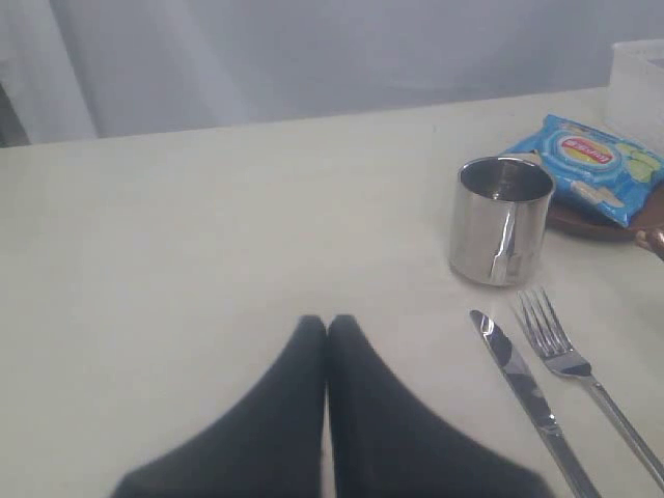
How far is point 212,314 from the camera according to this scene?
374mm

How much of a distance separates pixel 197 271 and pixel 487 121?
0.417 metres

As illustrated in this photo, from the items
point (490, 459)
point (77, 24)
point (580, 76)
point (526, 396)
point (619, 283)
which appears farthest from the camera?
point (580, 76)

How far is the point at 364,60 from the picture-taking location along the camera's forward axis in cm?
91.5

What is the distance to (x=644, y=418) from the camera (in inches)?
11.55

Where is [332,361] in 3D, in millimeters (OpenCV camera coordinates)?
(0, 24, 91)

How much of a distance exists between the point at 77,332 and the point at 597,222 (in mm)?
415

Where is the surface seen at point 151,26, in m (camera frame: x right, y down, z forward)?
(-0.279, -0.312, 0.805)

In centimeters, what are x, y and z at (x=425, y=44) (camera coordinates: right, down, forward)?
(17.1, -32.9, 92.6)

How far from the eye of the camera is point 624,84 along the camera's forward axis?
1.943 feet

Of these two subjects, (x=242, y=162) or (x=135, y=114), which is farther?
(x=135, y=114)

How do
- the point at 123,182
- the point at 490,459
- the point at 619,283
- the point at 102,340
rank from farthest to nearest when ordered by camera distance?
the point at 123,182, the point at 619,283, the point at 102,340, the point at 490,459

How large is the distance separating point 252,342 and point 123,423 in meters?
0.090

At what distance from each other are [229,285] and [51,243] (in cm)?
17.9

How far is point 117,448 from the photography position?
11.35 inches

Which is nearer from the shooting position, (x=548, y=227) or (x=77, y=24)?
(x=548, y=227)

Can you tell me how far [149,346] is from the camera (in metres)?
0.351

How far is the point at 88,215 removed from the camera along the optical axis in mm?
492

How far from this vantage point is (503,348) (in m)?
0.338

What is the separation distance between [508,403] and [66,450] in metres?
0.254

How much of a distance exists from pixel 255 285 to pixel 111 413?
133 mm

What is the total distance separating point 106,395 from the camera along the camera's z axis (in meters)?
0.318

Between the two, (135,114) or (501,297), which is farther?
(135,114)
